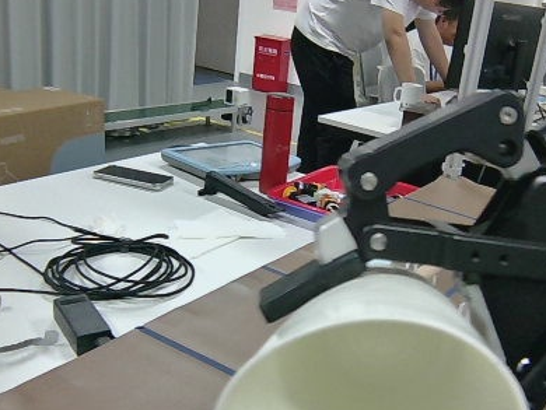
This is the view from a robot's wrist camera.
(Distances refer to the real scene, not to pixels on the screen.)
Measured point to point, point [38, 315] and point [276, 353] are 72.0 centimetres apart.
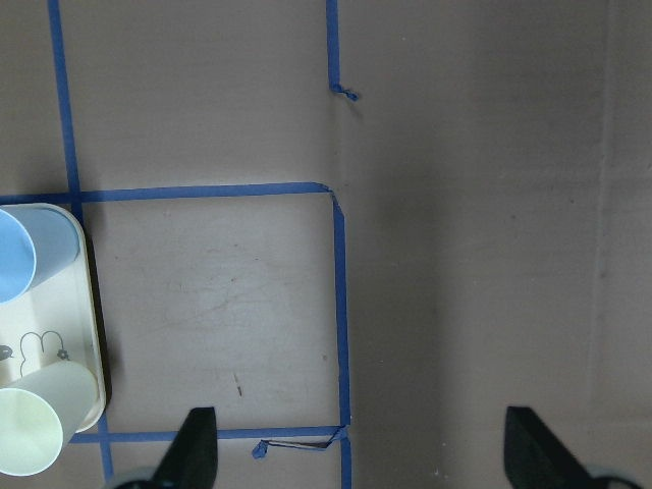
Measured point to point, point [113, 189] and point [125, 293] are 9.8 centimetres apart.
